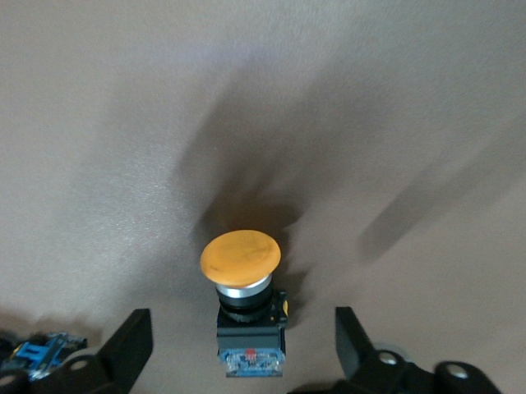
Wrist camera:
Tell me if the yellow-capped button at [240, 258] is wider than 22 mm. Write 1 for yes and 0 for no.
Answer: 1
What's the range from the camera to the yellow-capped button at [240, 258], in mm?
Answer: 149 mm
